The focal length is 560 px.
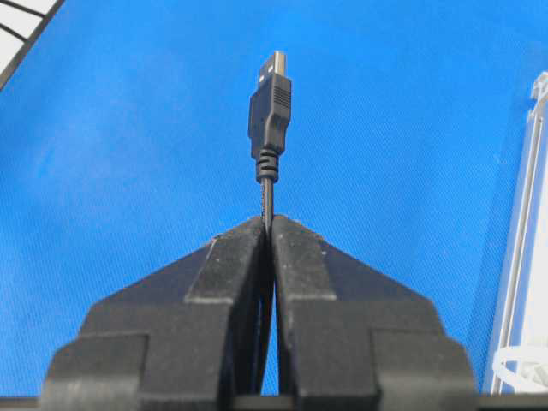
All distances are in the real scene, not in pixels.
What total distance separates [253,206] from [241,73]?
0.255ft

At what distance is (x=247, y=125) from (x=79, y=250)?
100mm

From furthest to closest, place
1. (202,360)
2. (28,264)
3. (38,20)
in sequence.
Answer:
(38,20)
(28,264)
(202,360)

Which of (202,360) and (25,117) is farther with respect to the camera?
(25,117)

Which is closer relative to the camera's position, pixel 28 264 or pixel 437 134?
pixel 28 264

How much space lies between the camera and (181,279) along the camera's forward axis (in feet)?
0.316

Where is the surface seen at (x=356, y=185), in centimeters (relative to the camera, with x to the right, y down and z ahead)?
(4.1, -1.3, 26.5)

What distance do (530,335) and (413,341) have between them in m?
0.168

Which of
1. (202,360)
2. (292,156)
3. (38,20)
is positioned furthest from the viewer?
(38,20)

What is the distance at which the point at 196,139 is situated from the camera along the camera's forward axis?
10.71 inches

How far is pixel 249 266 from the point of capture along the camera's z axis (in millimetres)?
111

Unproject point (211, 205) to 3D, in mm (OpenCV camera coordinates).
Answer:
(-27, -4, 257)

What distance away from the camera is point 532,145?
0.268 meters

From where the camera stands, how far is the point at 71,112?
27.5 centimetres

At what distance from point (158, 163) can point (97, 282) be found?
6.4 cm

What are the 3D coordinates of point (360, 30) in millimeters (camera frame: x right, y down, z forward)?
(50, -101, 307)

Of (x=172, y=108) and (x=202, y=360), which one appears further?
(x=172, y=108)

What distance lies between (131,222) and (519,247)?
0.571 ft

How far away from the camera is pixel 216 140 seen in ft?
0.893

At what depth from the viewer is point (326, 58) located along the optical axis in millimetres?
297

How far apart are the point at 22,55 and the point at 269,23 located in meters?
0.131

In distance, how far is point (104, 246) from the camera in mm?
246

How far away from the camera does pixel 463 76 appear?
11.66 inches
